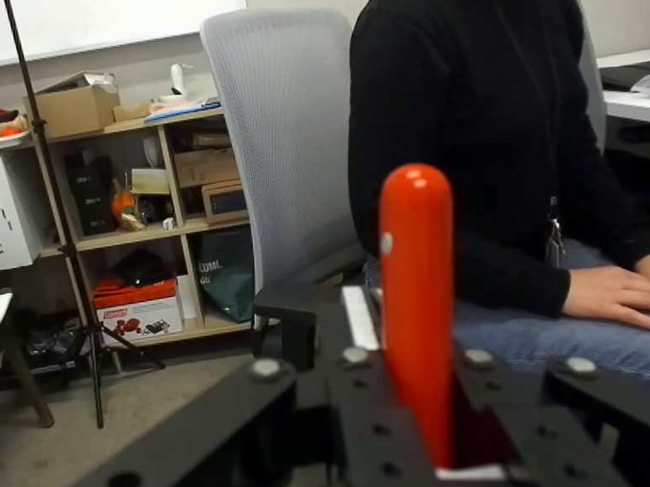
The camera sees point (155, 300) at a depth of 2.14m.
The distance from the camera to point (208, 135) exceeds that to point (492, 88) by 0.98m.
In camera coordinates, point (30, 463) has a depth of 1.70m.
The camera depth at point (613, 405) is 0.12m.
Checking point (119, 239) against point (337, 207), the one with less depth is point (337, 207).
